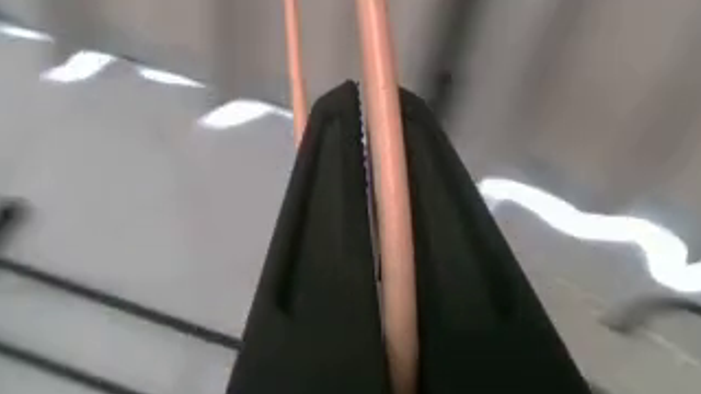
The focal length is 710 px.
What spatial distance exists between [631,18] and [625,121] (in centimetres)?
21.9

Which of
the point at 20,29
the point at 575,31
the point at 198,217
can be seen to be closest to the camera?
the point at 575,31

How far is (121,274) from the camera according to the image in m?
1.272

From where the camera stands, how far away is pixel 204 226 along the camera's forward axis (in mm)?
1361

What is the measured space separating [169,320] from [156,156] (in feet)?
1.242

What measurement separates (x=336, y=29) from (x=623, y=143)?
57.3cm

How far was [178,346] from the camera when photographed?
1.208 m

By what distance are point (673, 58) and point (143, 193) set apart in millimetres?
986

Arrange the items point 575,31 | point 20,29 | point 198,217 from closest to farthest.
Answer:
point 575,31 → point 198,217 → point 20,29

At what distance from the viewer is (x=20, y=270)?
4.060 ft

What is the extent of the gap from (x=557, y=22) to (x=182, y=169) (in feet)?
2.531

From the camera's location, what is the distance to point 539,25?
1.187 m

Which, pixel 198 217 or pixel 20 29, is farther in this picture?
pixel 20 29

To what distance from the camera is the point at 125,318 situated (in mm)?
1223

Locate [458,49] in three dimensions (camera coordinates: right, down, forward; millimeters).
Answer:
(195, -270, 1279)

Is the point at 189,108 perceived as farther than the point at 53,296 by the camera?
Yes

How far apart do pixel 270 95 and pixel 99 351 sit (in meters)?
0.657

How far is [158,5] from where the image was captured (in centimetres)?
146.1

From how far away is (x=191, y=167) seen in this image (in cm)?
144.5

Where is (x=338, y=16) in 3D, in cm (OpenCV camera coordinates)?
(-2.4, -34.7, 133.2)

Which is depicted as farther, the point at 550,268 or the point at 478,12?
the point at 550,268

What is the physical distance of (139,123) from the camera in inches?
58.69

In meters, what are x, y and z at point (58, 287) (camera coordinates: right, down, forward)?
(-0.515, 0.159, 1.235)
